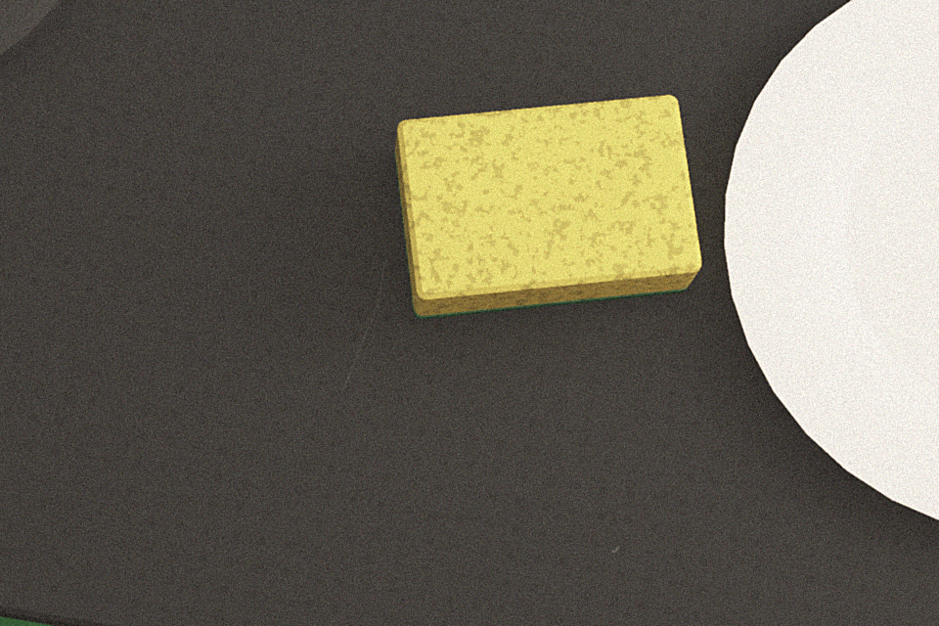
What is the true 3D distance from the sponge located at <546, 206> to point <625, 280>? Give it in cm. Roughly is fine. Digits only. Answer: 4
camera to the sponge located at <546, 206> distance pls
Give it in cm. Roughly is fine. Digits only. Answer: 88
What is the direct line distance between point <915, 239> and point <465, 124>? Give it in cm. Roughly is fine. Digits only. Answer: 19
From this vantage point, how far off is point <465, 124>? Give it in cm. Roughly is fine. Digits only. Answer: 88
What distance is point <662, 239> from the camera at? Give it in cm. Roughly is fine. Digits only. Answer: 88
